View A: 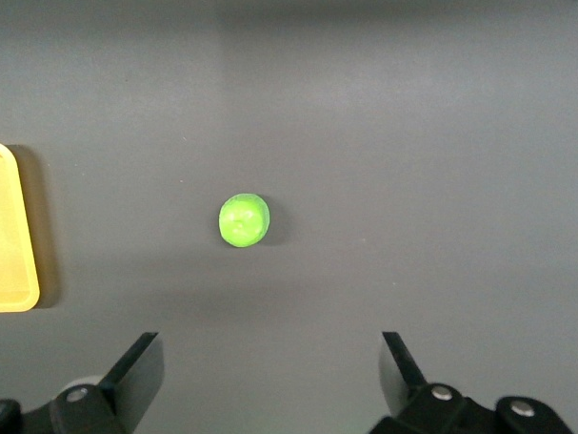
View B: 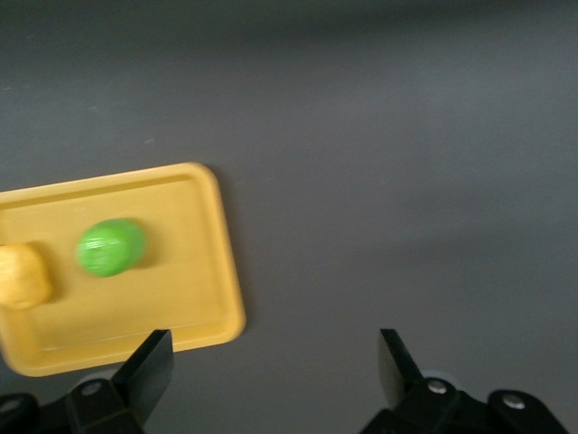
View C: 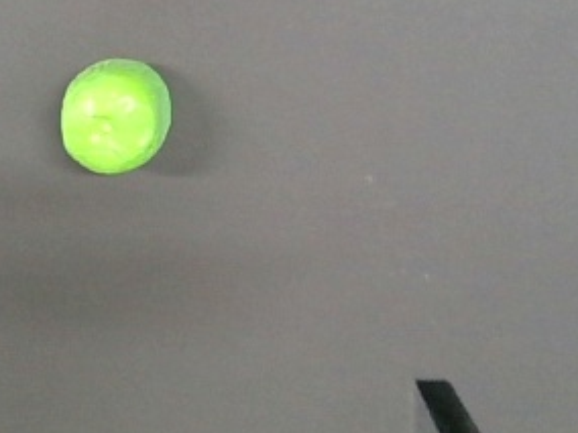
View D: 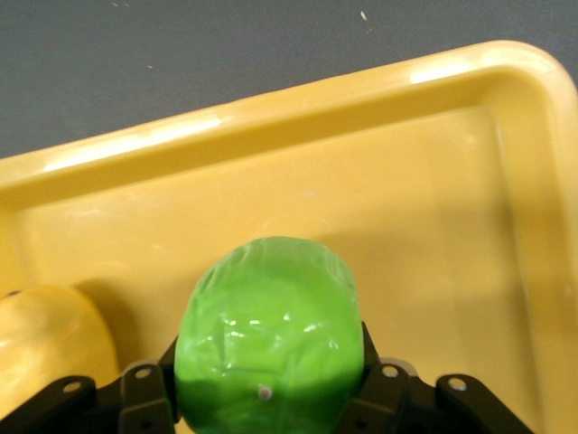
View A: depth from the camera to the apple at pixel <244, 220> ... 19.6 inches
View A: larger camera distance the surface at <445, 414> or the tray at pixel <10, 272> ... The tray at pixel <10, 272>
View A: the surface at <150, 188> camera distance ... 22.1 inches
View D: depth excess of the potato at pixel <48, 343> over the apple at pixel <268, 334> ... 2.4 inches
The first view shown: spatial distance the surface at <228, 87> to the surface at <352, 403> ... 21.5 inches
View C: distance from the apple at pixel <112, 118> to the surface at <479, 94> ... 10.1 inches
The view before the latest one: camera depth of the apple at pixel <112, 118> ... 18.9 inches
